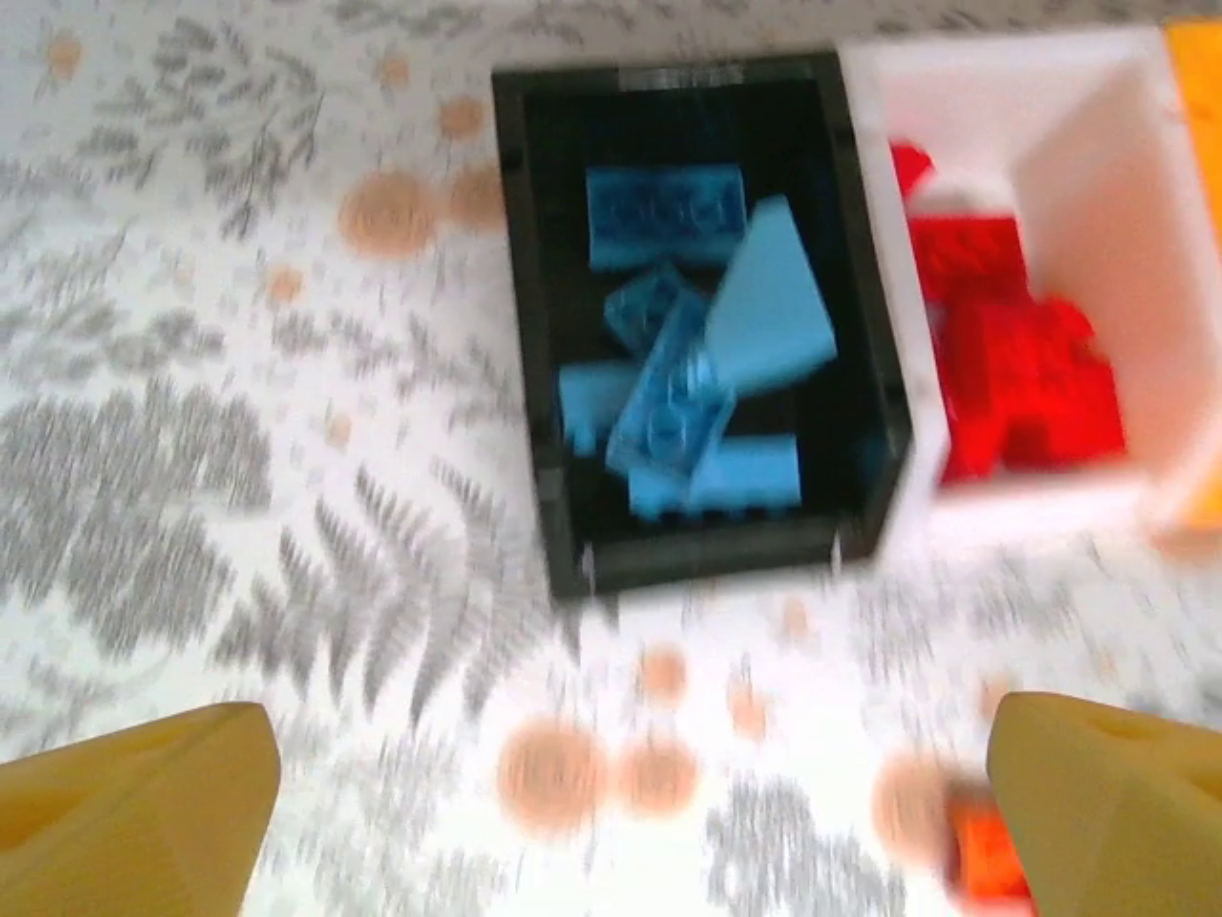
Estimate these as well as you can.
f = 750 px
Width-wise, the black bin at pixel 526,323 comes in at 13.0 centimeters.
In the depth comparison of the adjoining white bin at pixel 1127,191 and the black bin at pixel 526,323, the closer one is the black bin.
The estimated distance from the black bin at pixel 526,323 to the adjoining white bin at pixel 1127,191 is 23.0 centimeters.
